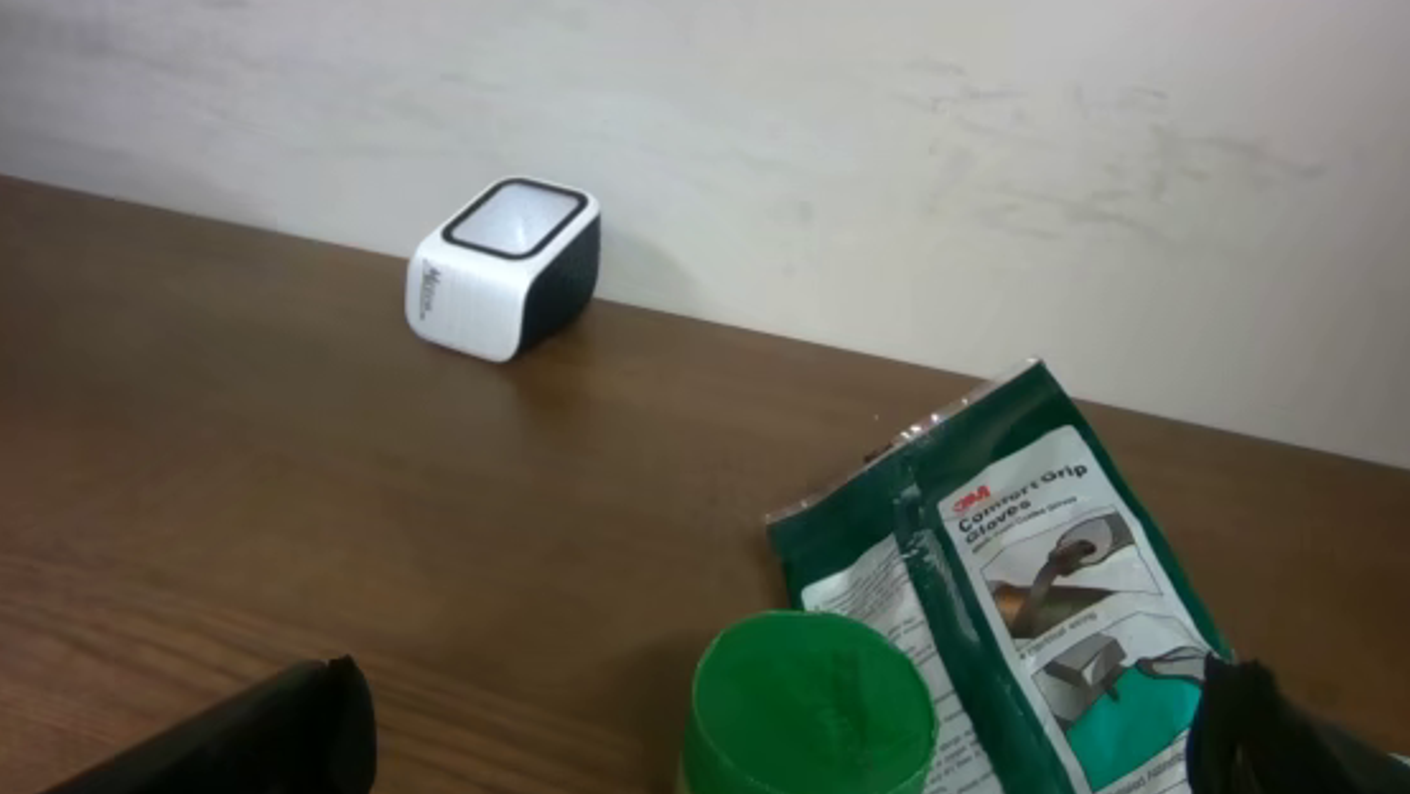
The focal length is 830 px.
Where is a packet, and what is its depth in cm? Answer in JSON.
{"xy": [1034, 591], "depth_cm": 26.6}
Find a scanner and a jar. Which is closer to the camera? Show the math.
Scanner: pixel (502, 268), depth ~ 51.3 cm
Jar: pixel (813, 718), depth ~ 21.0 cm
Comparison: 21.0 < 51.3
Answer: jar
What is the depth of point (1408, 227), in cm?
51.6
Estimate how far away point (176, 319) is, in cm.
52.3
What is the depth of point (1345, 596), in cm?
43.4
